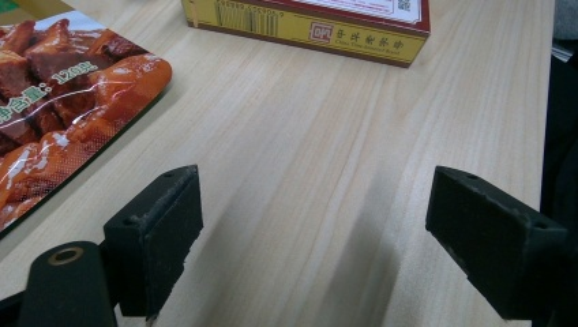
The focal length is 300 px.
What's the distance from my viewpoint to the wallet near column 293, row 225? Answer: This photo doesn't show any wallet.
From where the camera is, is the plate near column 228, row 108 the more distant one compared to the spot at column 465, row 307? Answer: No plate in view, so I can't say.
